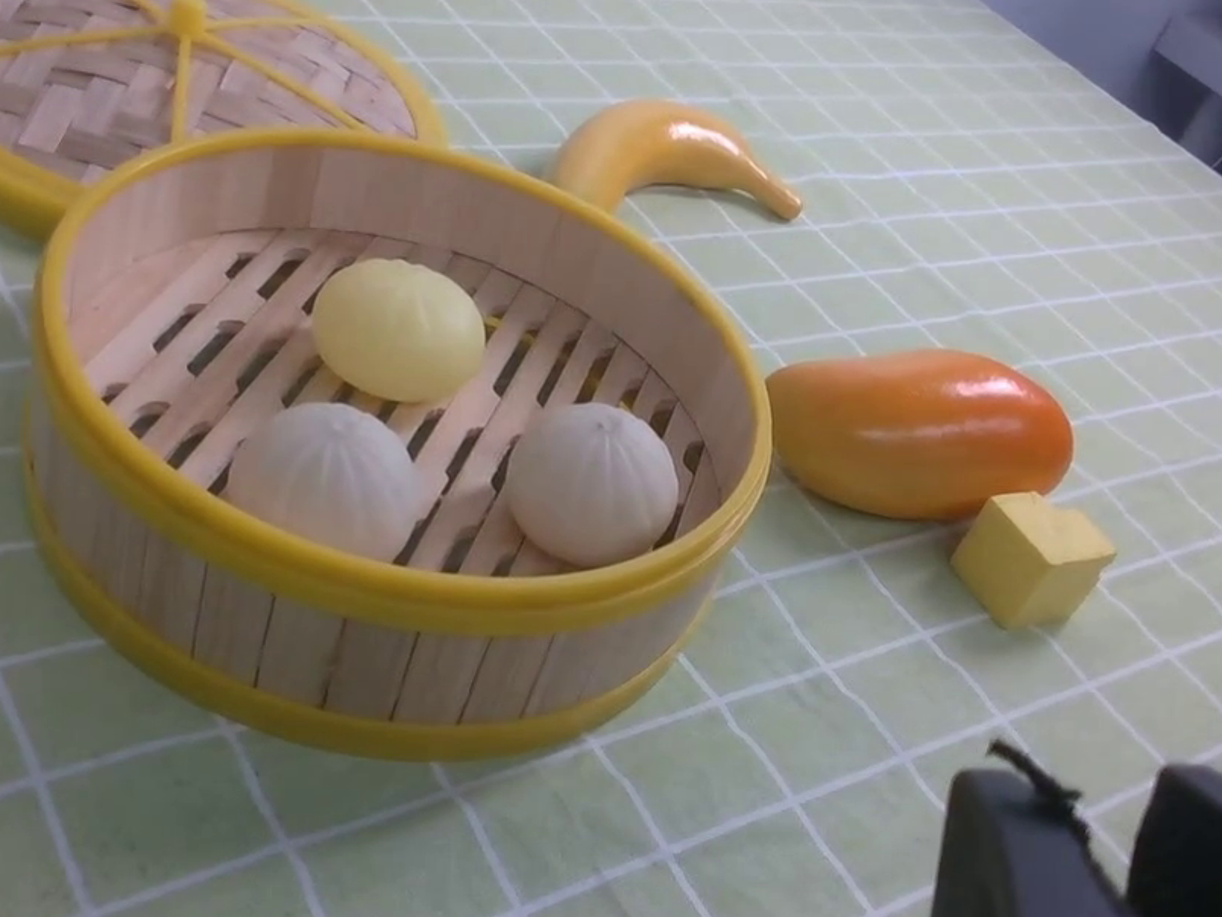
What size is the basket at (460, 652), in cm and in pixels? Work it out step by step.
Physical size: about 19.0 cm
Edges: (33, 375), (743, 522)
Size in pixels = sqrt((743 - 33)^2 + (522 - 375)^2) = 725 px
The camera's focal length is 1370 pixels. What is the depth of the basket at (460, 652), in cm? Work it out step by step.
Depth = focal length * physical size / size in pixels = 1370 * 19.0 / 725 = 35.9 cm
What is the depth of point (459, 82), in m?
0.696
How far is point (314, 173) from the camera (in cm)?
46.7
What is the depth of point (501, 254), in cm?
48.7
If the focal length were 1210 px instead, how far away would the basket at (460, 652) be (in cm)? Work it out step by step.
Depth = focal length * physical size / size in pixels = 1210 * 19.0 / 725 = 31.7 cm
